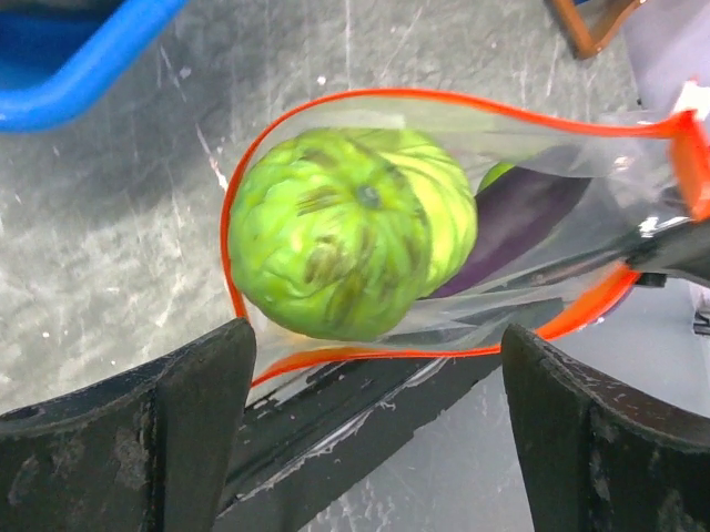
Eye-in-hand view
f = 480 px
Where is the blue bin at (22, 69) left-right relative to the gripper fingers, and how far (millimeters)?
left by 232
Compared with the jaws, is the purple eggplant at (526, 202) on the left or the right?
right
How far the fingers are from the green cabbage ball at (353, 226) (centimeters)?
3.1
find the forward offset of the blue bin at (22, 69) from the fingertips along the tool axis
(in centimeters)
20.3
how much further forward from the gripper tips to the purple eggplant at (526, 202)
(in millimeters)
60
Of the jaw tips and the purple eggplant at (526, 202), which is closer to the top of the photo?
the purple eggplant at (526, 202)
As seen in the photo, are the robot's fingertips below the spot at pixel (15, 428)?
no
